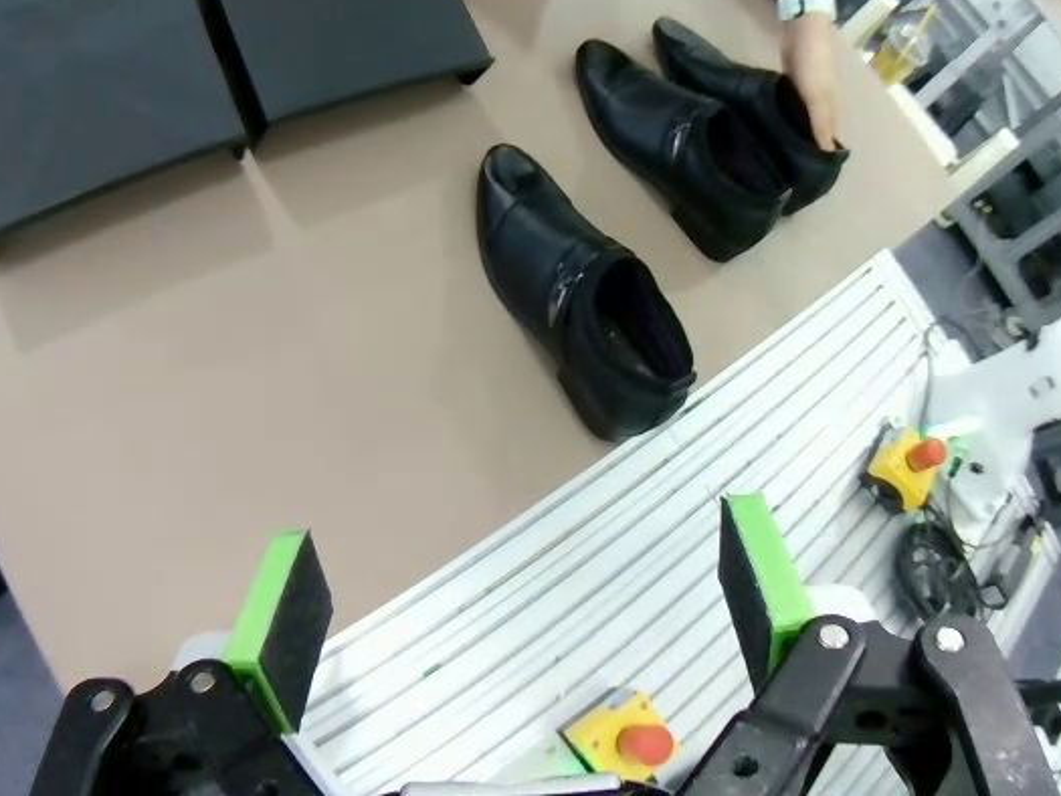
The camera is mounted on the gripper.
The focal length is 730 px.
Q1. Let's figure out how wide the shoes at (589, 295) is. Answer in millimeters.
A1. 105

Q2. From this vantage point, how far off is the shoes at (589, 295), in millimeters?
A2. 522

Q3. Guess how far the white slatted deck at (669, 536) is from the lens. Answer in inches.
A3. 28.3

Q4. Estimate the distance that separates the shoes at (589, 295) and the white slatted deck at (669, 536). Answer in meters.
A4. 0.324

